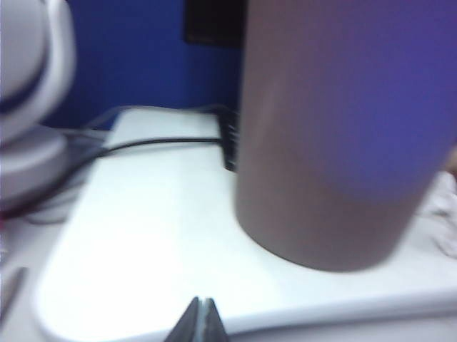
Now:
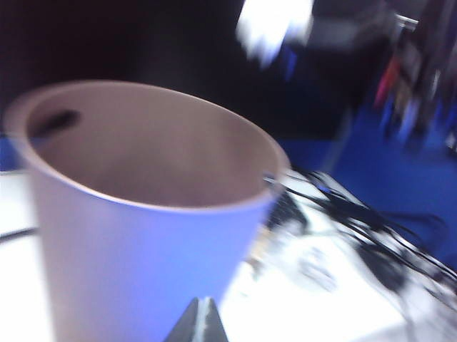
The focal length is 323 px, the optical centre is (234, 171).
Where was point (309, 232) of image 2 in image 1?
out of view
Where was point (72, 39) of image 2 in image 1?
out of view
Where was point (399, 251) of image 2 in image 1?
out of view
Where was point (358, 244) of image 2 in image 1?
out of view
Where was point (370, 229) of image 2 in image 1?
out of view
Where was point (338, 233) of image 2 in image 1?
out of view
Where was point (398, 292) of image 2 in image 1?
out of view
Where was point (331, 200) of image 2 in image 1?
out of view
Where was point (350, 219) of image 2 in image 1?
out of view
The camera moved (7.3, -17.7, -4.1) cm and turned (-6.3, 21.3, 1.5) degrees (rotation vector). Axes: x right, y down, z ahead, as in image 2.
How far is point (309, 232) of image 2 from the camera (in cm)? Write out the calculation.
Match in image 1: out of view, so can't triangulate
Depth by eye ≈ 62.6 cm
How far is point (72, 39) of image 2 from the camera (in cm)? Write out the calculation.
Match in image 1: out of view, so can't triangulate
Depth by eye ≈ 37.8 cm
